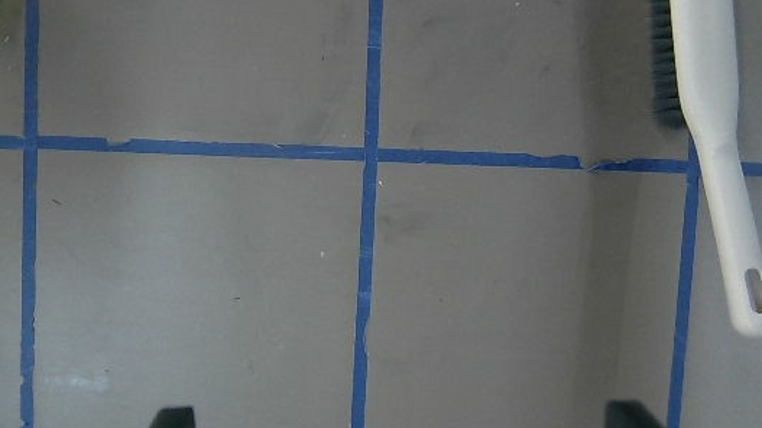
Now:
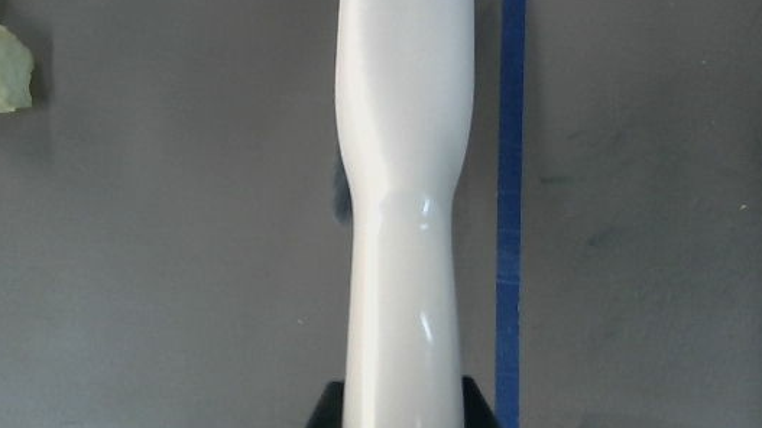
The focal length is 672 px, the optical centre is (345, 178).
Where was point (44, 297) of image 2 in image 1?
[111, 55]
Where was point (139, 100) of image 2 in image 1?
out of view
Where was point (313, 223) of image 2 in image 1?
[261, 13]
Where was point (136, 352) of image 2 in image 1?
[164, 85]
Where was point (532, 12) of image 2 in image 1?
out of view
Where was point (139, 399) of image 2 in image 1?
[167, 112]
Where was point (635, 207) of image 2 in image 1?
[451, 4]
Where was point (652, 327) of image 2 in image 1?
[458, 74]
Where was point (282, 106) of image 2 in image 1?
out of view
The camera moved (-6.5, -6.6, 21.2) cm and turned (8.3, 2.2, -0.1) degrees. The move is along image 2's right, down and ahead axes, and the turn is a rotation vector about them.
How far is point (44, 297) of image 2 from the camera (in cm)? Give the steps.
Match in image 1: (111, 55)
Lens distortion: small
Without the rotation = (111, 55) rotated by (-8.3, -2.2, 0.1) degrees = (86, 152)
Disparity in y = 152 − 297 = -145 px
Pixels from centre = 152 − 178 = -26 px
Depth = (focal length × move down − pixels from centre × move ahead) ÷ disparity = (672 × (-6.6) − (-26) × 21.2) ÷ (-145) = (-4435.2 − (-551.2)) ÷ (-145) = -3884 ÷ (-145) = 26.8 cm
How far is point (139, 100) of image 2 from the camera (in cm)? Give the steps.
Match in image 1: out of view, so can't triangulate
Depth ≈ 27.3 cm
